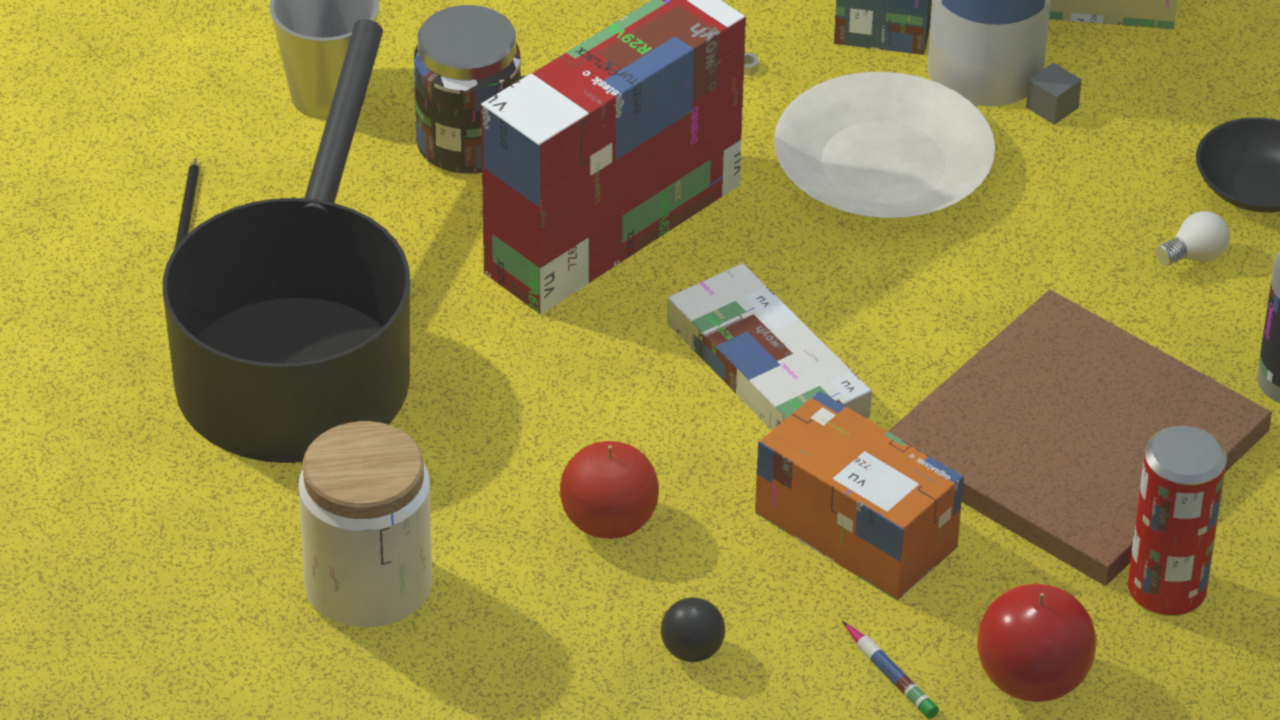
what is distance of the box at (858, 495) to the camera
A: 173 centimetres B: 292 centimetres
B
How far off is the cup at (316, 46) from whoever took this picture?
A: 322 centimetres B: 645 centimetres C: 913 centimetres D: 456 centimetres
A
Estimate depth: the nut at (752, 64).
A: 333 centimetres B: 715 centimetres
A
What's the distance from my viewpoint to the plate at (884, 144)?
A: 179 centimetres B: 327 centimetres C: 98 centimetres D: 598 centimetres
B
Would you say the spot at (1021, 340) sits under 530 centimetres away from the camera?
A: No B: Yes
B
How far into the scene is the spot at (941, 417), counting from the camera?
A: 304 centimetres B: 159 centimetres
A
does the camera sit more than 200 centimetres from the spot at (657, 499)
A: No B: Yes
B
How far apart, point to point, are the cup at (316, 46) and the spot at (941, 417)?
A: 55 centimetres B: 33 centimetres C: 20 centimetres
A
